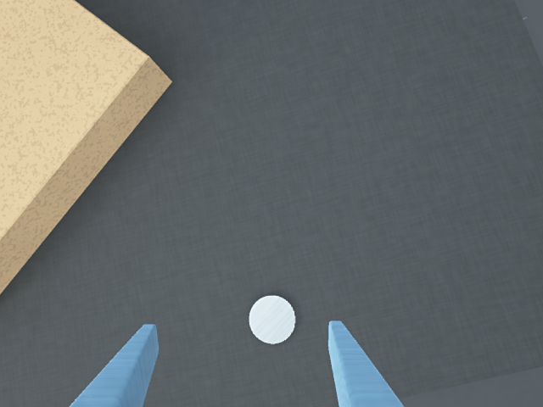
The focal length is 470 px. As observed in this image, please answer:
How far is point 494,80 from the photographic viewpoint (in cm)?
24.7

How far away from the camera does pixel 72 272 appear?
27.1 centimetres

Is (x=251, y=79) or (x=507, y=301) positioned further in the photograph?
(x=251, y=79)

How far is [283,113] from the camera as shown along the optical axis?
265 mm

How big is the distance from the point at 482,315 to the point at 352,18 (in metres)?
0.17

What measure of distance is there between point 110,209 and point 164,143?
5.0 centimetres

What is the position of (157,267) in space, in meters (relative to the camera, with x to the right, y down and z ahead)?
(-0.064, 0.036, 0.263)

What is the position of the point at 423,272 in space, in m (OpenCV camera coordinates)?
(0.077, 0.035, 0.237)

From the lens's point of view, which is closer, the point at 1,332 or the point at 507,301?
the point at 507,301

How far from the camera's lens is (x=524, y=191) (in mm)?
235

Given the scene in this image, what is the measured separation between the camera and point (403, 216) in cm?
24.3

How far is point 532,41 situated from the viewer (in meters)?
0.25

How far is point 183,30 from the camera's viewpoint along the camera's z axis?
286 mm

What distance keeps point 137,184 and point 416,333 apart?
0.568 feet

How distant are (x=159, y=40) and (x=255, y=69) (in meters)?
0.07

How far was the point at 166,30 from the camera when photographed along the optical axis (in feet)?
0.94

